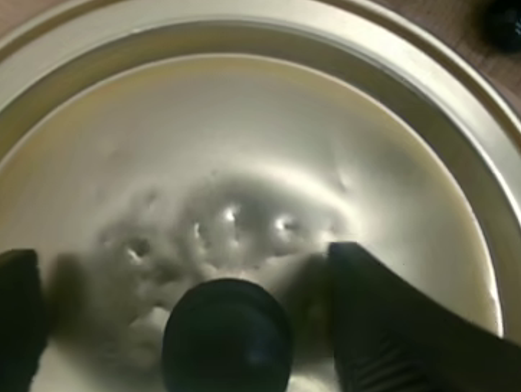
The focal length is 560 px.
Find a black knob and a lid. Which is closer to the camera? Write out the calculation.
Black knob: pixel (226, 353), depth ~ 9.7 cm
Lid: pixel (256, 152), depth ~ 13.1 cm
Depths: 9.7 < 13.1
Answer: black knob
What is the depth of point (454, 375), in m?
0.066
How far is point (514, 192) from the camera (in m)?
0.133
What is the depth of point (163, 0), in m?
0.130
